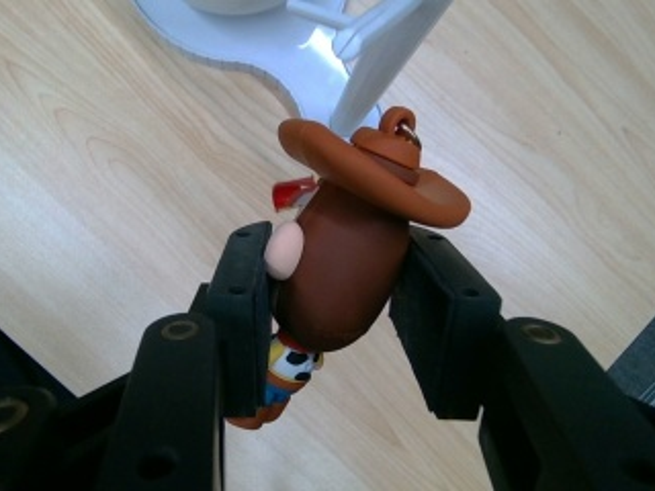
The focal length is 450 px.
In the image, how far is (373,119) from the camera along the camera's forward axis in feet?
1.020

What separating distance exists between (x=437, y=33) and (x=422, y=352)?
30.9 centimetres

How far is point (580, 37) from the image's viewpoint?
13.82 inches

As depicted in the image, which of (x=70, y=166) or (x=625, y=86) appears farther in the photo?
(x=625, y=86)

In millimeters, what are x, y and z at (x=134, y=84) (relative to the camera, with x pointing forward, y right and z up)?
(305, -137, 114)

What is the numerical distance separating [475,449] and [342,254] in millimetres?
316

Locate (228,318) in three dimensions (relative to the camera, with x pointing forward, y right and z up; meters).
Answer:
(0.076, -0.017, -0.012)

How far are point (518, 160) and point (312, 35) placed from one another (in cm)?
17.9

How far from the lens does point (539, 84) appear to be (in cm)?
34.7

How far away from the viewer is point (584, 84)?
35.2 cm

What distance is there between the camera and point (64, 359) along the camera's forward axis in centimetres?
30.1

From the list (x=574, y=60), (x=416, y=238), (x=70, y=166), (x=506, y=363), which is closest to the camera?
(x=506, y=363)

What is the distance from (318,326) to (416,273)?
23 mm

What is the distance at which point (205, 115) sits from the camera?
0.312 metres

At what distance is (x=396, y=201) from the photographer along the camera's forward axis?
0.084 metres

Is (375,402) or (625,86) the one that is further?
(625,86)

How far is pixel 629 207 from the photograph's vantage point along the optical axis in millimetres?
360
